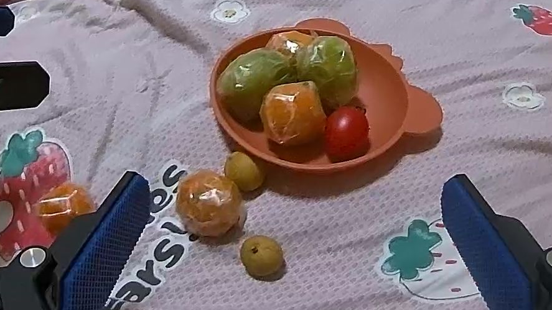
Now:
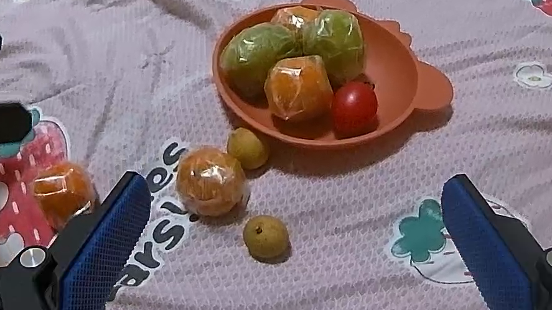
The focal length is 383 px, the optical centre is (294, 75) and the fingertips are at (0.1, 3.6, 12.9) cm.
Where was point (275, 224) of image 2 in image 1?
[270, 244]
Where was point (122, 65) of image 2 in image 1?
[122, 88]
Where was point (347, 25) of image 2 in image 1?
[339, 51]
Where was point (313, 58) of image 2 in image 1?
[307, 84]
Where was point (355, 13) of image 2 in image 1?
[348, 38]
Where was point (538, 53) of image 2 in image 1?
[528, 74]
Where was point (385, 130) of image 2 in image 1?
[376, 154]
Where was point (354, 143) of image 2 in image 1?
[346, 167]
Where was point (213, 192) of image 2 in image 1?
[211, 215]
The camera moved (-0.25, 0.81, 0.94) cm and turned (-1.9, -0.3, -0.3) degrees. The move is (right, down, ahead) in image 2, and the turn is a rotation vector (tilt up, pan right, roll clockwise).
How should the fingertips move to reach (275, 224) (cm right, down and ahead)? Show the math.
Same point in image 1: (270, 244)
Lens distortion: too large to triangulate
Depth by eye ≈ 18.1 cm
Right of the camera ≈ -1.0 cm
Down from the camera ≈ 7.5 cm
Offset = (right, down, depth) − fingertips = (-1.0, 7.5, 18.1) − (0.1, 3.6, 12.9) = (-1.1, 3.9, 5.2) cm
Is that point where the fingertips would close? no
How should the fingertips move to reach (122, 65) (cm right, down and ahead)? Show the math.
Same point in image 1: (122, 88)
Lens distortion: too large to triangulate
Depth by eye ≈ 27.6 cm
Right of the camera ≈ -13.3 cm
Down from the camera ≈ -0.8 cm
Offset = (right, down, depth) − fingertips = (-13.3, -0.8, 27.6) − (0.1, 3.6, 12.9) = (-13.4, -4.4, 14.7) cm
Is that point where the fingertips would close? no
